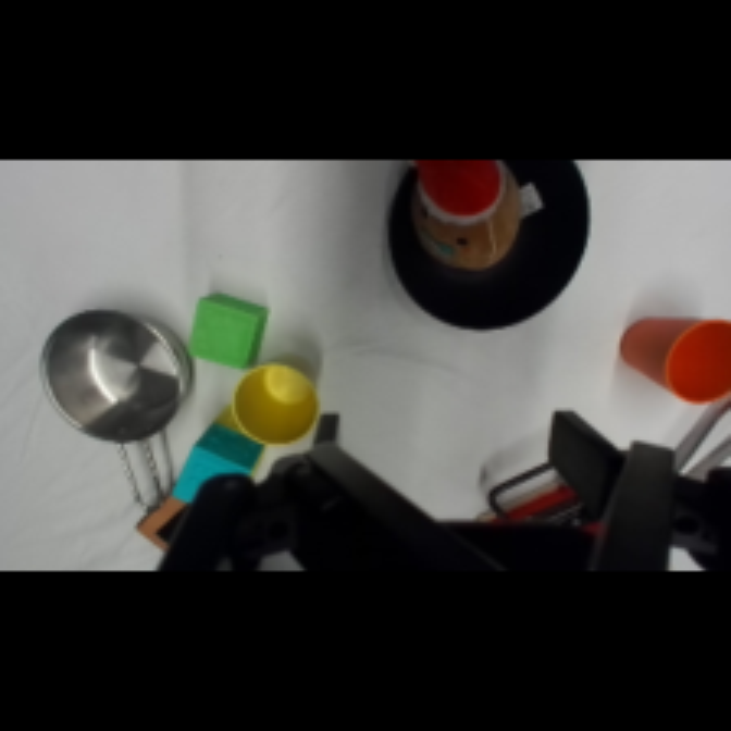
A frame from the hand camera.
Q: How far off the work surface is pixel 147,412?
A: It's 0.016 m up.
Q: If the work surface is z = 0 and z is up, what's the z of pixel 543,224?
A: Its height is 0.017 m.
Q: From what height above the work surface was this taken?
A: The camera is at 0.430 m.
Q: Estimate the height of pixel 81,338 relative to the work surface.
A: Its height is 0.021 m.
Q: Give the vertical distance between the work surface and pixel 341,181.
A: Its height is 0.000 m.
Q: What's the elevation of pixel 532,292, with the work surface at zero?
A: Its height is 0.039 m.
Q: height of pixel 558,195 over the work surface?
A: It's 0.029 m up.
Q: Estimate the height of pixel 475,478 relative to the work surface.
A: It's 0.000 m up.
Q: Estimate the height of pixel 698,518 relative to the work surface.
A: Its height is 0.345 m.
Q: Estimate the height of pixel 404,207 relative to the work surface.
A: It's 0.028 m up.
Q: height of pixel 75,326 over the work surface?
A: Its height is 0.037 m.
